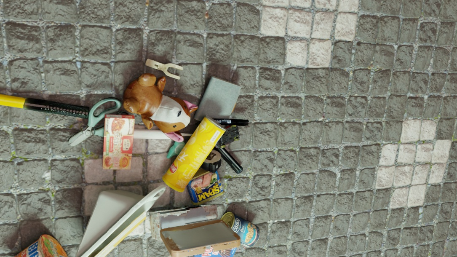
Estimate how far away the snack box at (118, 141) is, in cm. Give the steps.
Opposite edges: (120, 114), (116, 169)
True size ≈ 14.4 cm
Apparent size = √((120 - 116)² + (169 - 114)²) = 55 px
Focal length ≈ 390 px
Distance = focal length × true size / apparent size = 390 × 14.4 / 55 = 102.1 cm
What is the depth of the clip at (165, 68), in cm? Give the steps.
Opposite edges: (147, 59), (182, 70)
True size ≈ 9.8 cm
Apparent size = √((182 - 147)² + (70 - 59)²) = 37 px
Distance = focal length × true size / apparent size = 390 × 9.8 / 37 = 103.3 cm
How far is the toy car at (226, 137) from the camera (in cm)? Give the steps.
Opposite edges: (215, 145), (239, 132)
True size ≈ 7.7 cm
Apparent size = √((239 - 215)² + (145 - 132)²) = 27 px
Distance = focal length × true size / apparent size = 390 × 7.7 / 27 = 111.2 cm
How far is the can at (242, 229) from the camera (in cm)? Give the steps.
Opposite edges: (226, 212), (254, 244)
True size ≈ 13.2 cm
Apparent size = √((254 - 226)² + (244 - 212)²) = 43 px
Distance = focal length × true size / apparent size = 390 × 13.2 / 43 = 119.7 cm
